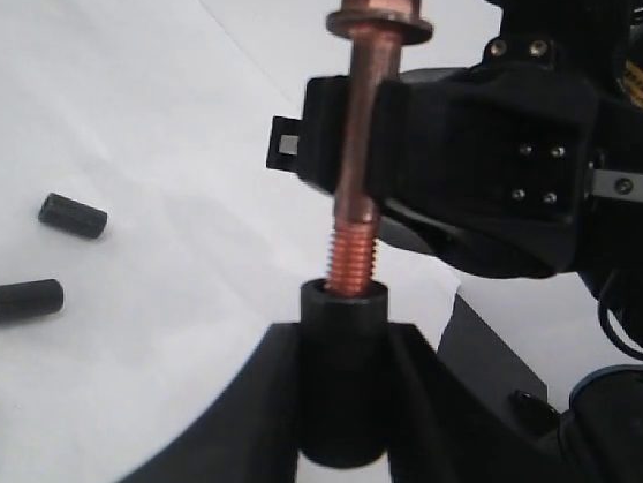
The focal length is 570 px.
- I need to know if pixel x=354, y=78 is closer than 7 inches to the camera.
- yes
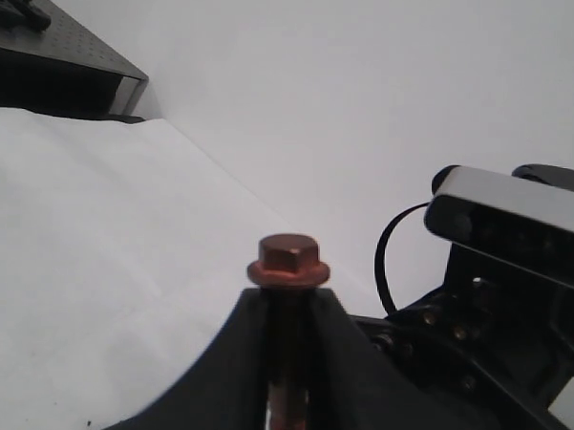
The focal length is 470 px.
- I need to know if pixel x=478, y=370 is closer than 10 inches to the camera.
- yes
